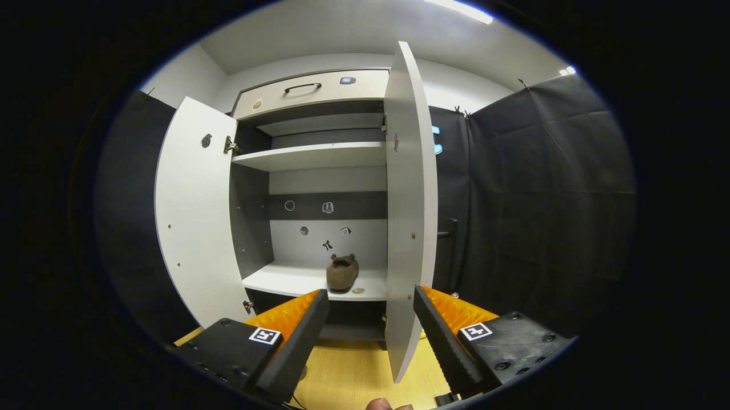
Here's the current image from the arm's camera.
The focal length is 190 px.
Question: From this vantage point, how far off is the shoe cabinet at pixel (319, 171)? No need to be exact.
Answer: 0.73 m.

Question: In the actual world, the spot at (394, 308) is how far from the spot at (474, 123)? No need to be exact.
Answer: 1.34 m.

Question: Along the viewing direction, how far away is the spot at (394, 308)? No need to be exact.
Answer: 0.32 m.

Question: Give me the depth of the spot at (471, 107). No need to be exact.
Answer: 1.11 m.

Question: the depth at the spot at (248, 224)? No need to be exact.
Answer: 0.55 m.

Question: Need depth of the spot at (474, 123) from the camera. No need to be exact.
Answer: 0.99 m.

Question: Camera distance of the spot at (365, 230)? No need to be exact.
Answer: 0.74 m.

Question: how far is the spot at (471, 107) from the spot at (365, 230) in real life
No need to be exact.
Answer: 1.42 m.

